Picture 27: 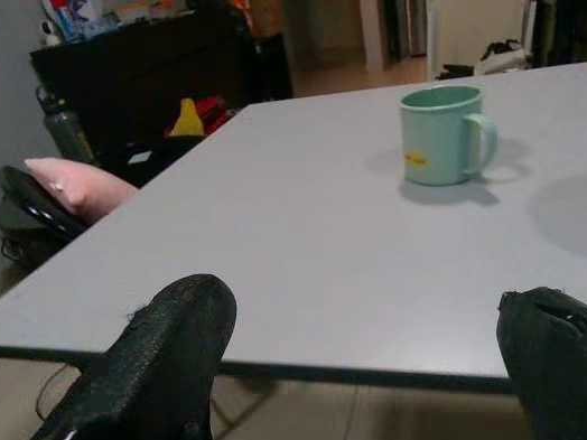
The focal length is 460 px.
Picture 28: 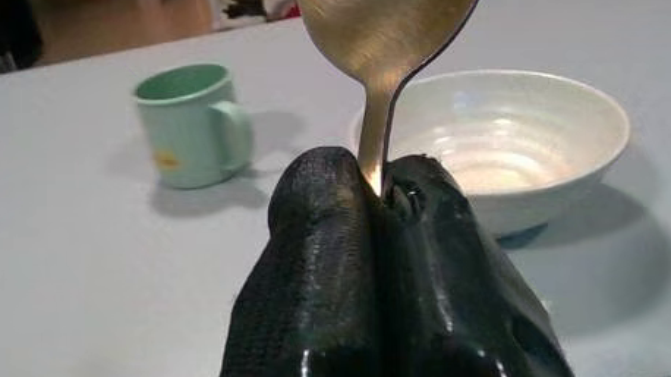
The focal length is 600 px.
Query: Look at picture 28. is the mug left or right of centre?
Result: left
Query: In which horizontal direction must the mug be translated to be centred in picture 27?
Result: left
